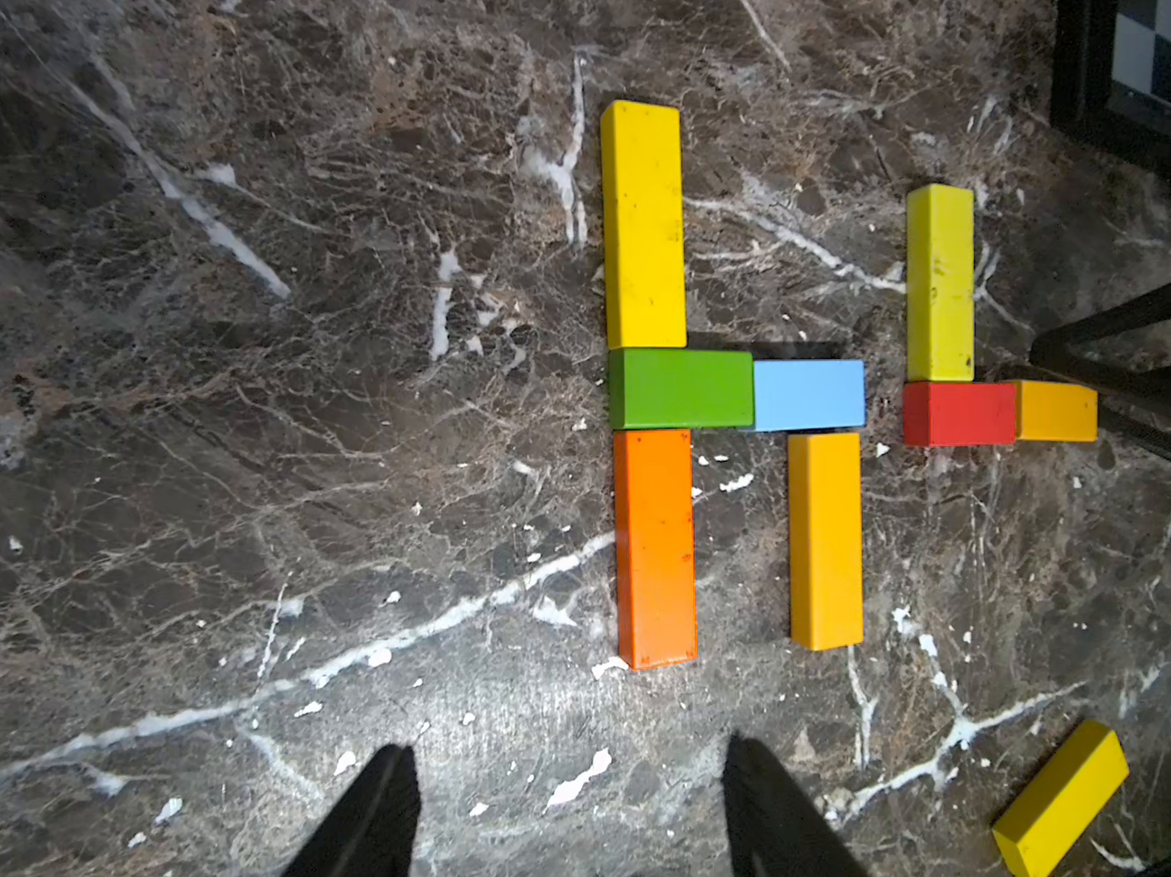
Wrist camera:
Roughly how long would you say the orange block at pixel (655,453) is? Give it in centimetres. Roughly is fine. Leave out the unit. 9
What's the end-to-end length of the long yellow block at pixel (1087,770)? Give it in centimetres. Roughly is fine. Leave out the unit. 9
how far away is the blue block at pixel (807,395) from the camera in this shot
Give it in centimetres. Roughly is fine. Leave out the unit. 26
Between the orange block at pixel (655,453) and the blue block at pixel (807,395), how far is it? Give it in centimetres. Roughly is fine. Leave out the unit. 8
Please check if the long yellow-green block at pixel (941,205)'s width goes beyond 2 cm. yes
would the orange block at pixel (655,453) be more than 4.6 cm across no
